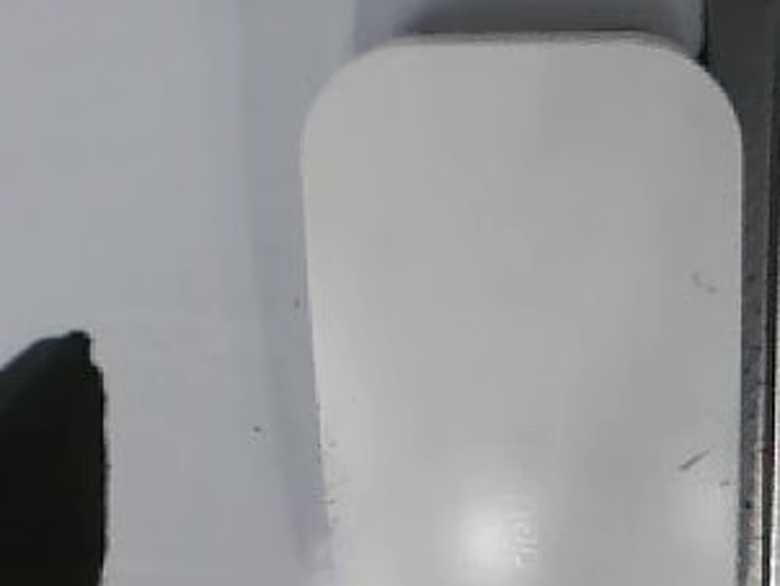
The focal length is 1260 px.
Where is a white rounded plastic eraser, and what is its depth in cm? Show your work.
Pixel: (525, 202)
Opposite edges: (321, 425), (734, 425)
Size in the image = 734 − 321 = 413 px
Real size ≈ 6.1 cm
Depth = focal length × real size ÷ size in the image = 1260 × 6.1 ÷ 413 = 18.6 cm
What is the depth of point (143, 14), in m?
0.203
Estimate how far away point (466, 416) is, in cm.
18.7
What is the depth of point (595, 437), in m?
0.185
